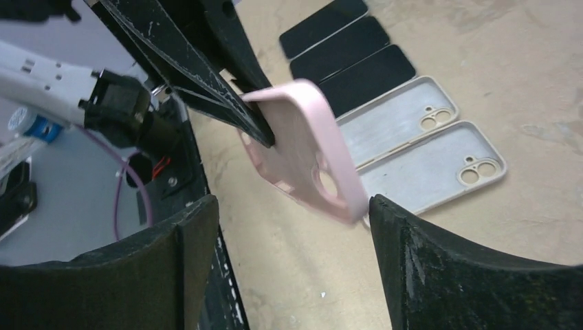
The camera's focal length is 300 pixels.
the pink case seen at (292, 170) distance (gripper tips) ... 4 cm.
